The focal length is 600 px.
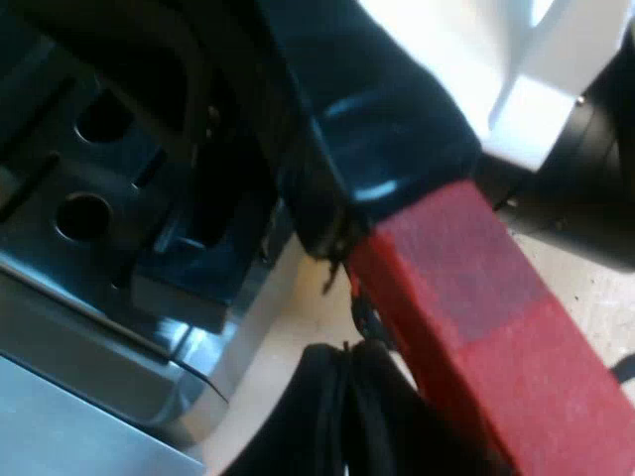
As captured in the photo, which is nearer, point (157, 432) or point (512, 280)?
point (512, 280)

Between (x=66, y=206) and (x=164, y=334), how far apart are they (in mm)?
59

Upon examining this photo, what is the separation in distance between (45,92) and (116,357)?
10.7 cm

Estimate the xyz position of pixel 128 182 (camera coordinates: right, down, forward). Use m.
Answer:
(-0.073, -0.026, 0.224)

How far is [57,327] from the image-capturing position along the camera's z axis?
202 mm

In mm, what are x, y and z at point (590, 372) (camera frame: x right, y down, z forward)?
(33, 15, 75)

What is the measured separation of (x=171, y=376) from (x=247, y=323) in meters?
0.04

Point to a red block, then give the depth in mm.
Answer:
(496,317), 76 mm

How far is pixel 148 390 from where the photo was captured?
20.1 centimetres

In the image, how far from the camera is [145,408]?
0.20 meters

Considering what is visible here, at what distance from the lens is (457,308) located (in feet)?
0.25

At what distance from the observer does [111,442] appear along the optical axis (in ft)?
0.64

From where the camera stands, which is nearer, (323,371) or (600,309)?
(323,371)

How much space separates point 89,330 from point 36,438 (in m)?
0.04

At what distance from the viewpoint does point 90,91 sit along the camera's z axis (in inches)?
9.26

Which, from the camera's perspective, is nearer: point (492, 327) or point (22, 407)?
point (492, 327)

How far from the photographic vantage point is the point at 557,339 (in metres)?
0.08

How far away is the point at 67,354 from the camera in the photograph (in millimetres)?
200
